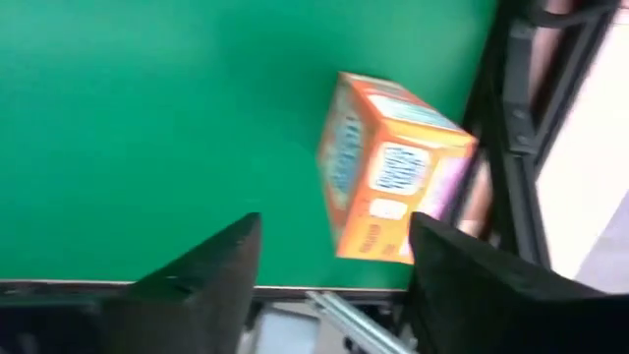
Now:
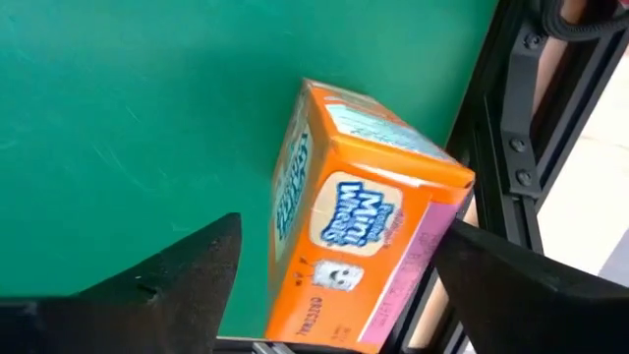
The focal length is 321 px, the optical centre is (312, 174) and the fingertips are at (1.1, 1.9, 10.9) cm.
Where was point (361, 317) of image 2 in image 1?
[402, 237]
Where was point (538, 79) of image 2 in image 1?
[533, 57]
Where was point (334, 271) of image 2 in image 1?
[386, 206]
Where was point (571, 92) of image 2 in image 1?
[564, 67]
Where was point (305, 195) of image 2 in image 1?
[360, 159]
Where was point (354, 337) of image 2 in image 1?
[397, 251]
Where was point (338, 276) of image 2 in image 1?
[389, 209]
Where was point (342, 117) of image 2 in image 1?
[383, 105]
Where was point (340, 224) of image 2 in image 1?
[388, 175]
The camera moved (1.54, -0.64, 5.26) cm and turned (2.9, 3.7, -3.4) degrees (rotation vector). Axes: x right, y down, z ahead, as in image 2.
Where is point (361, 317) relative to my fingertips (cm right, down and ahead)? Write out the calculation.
In image 1: (402, 237)
Lens distortion: small
Corrected for the turn = (402, 237) rotated by (-2.9, -3.7, 3.4) degrees = (377, 258)
Disparity in y = 258 − 317 = -59 px
Pixels from centre = 258 − 174 = 84 px
Depth = (focal length × move down − pixels from centre × move ahead) ÷ disparity = (321 × (-0.64) − 84 × 5.26) ÷ (-59) = (-205.44 − 441.84) ÷ (-59) = -647.28 ÷ (-59) = 11.0 cm
Right of the camera = (x − centre x) × depth ÷ focal length = (361 − 312) × 11.0 ÷ 321 = 1.7 cm
Down from the camera = (y − centre y) × depth ÷ focal length = (317 − 174) × 11.0 ÷ 321 = 4.9 cm
From the fingertips = (right, down, depth) − fingertips = (1.7, 4.9, 11.0) − (1.1, 1.9, 10.9) = (0.6, 3.0, 0.1) cm
Between the fingers? no
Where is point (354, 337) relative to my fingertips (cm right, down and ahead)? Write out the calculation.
In image 1: (397, 251)
Lens distortion: small
Corrected for the turn = (397, 251) rotated by (-2.9, -3.7, 3.4) degrees = (371, 271)
Disparity in y = 271 − 337 = -66 px
Pixels from centre = 271 − 174 = 97 px
Depth = (focal length × move down − pixels from centre × move ahead) ÷ disparity = (321 × (-0.64) − 97 × 5.26) ÷ (-66) = (-205.44 − 510.22) ÷ (-66) = -715.66 ÷ (-66) = 10.8 cm
Right of the camera = (x − centre x) × depth ÷ focal length = (354 − 312) × 10.8 ÷ 321 = 1.4 cm
Down from the camera = (y − centre y) × depth ÷ focal length = (337 − 174) × 10.8 ÷ 321 = 5.5 cm
From the fingertips = (right, down, depth) − fingertips = (1.4, 5.5, 10.8) − (1.1, 1.9, 10.9) = (0.3, 3.6, -0.1) cm
Between the fingers? no
